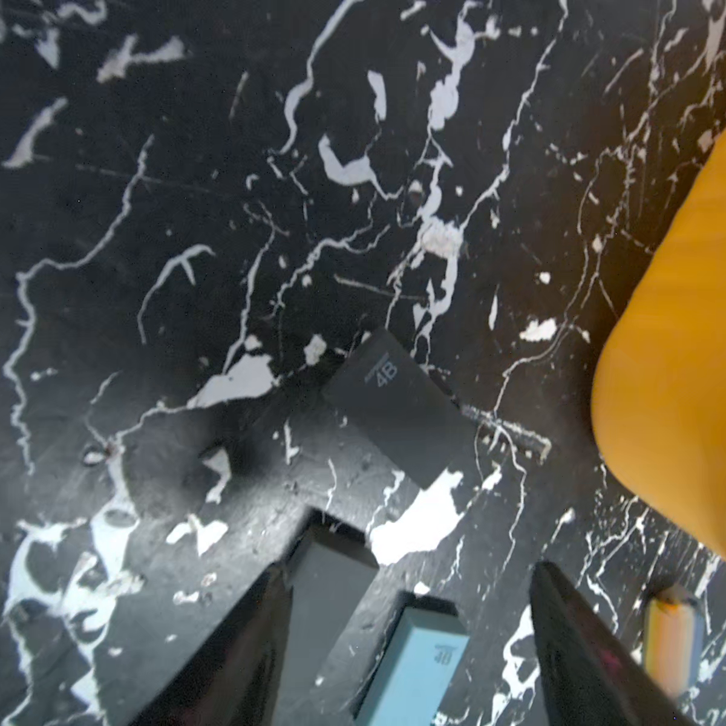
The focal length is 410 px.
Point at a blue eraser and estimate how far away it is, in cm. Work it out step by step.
Position in the image: (417, 660)
Edges: (381, 660), (446, 689)
Span in pixels = √((446 − 381)² + (689 − 660)²) = 71 px
Actual span ≈ 2.6 cm
Distance from the camera = focal length × actual span / span in pixels = 410 × 2.6 / 71 = 15.0 cm
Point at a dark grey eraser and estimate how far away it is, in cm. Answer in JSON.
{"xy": [328, 584], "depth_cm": 12.2}
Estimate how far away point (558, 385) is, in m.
0.15
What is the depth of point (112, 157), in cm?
9.4
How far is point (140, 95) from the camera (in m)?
0.09
